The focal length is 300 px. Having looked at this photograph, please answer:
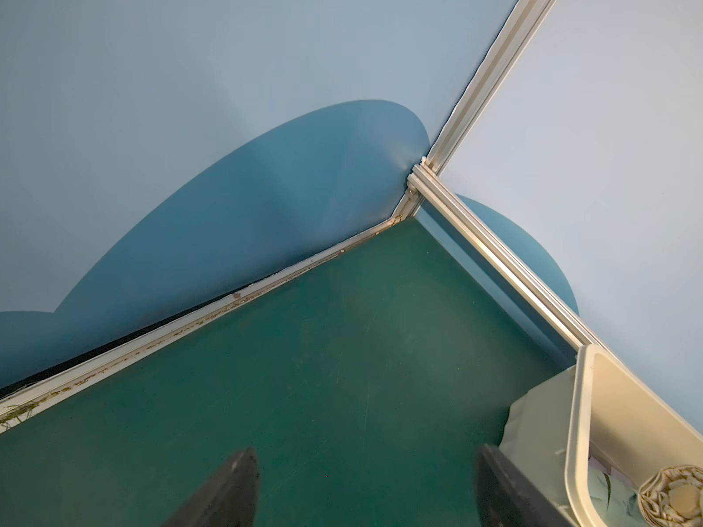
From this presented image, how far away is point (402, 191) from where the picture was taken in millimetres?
557

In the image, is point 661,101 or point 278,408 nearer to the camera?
point 278,408

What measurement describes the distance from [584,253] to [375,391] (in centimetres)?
37.2

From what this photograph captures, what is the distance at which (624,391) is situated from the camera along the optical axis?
326 mm

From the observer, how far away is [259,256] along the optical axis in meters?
0.404

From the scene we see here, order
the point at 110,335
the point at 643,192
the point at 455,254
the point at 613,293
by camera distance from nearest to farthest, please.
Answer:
the point at 110,335
the point at 643,192
the point at 613,293
the point at 455,254

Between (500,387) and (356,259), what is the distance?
10.96 inches

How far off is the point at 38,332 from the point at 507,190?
586mm

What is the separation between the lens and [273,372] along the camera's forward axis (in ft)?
1.044

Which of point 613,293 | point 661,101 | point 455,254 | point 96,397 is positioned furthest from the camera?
point 455,254

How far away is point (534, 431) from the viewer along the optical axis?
12.15 inches

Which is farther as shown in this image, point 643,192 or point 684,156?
point 643,192

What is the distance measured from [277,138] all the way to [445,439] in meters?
0.363

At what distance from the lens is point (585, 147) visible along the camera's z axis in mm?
396

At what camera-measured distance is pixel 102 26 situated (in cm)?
16.4

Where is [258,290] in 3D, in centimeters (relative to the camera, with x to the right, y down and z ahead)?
(-12.9, 3.6, 41.8)

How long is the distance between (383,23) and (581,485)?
0.401 meters

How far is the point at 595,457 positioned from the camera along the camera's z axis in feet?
1.139

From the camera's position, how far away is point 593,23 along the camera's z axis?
0.356m

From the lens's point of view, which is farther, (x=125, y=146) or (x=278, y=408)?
(x=278, y=408)

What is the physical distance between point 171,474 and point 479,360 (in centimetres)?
39.3

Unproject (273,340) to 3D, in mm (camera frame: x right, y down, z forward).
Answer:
(-88, 83, 338)

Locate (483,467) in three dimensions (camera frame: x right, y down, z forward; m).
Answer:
(0.038, 0.054, 0.079)
